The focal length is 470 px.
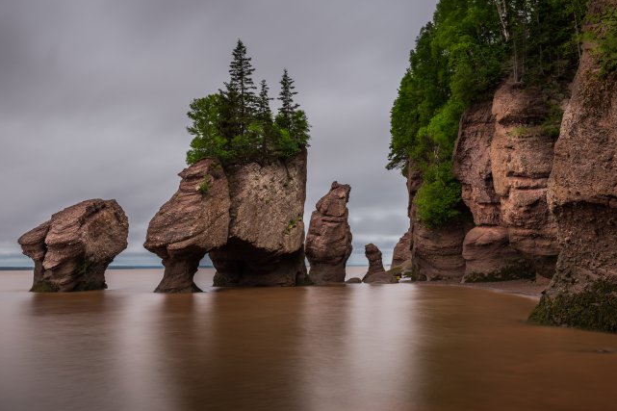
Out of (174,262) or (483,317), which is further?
(174,262)

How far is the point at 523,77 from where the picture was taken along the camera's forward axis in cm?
2684

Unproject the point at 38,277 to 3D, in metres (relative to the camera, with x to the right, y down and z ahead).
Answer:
(-19.20, 5.10, 34.13)

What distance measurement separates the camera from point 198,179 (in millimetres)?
29918

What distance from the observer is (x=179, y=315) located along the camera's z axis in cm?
1790

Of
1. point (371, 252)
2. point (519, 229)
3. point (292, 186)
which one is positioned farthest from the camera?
point (371, 252)

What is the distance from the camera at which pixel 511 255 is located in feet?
95.9

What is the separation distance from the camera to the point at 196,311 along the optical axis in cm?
1910

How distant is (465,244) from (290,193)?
44.1 ft

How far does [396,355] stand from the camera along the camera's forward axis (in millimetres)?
10110

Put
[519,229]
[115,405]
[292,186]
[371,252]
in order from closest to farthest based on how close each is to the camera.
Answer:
[115,405] → [519,229] → [292,186] → [371,252]

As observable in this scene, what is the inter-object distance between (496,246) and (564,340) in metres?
19.4

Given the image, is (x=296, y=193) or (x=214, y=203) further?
(x=296, y=193)

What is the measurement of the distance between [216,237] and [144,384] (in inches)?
883

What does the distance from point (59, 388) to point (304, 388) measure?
4.04m

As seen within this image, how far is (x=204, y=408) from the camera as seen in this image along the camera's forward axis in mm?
6564

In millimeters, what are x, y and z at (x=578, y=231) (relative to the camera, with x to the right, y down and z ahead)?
(7748, 741, 13355)

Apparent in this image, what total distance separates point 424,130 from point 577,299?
25.7 meters

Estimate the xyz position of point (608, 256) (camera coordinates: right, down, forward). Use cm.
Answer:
(815, 138, 1265)

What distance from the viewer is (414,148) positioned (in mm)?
41349

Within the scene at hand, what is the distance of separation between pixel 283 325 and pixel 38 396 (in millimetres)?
8014

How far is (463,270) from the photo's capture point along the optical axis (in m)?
34.8

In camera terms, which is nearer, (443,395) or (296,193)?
(443,395)
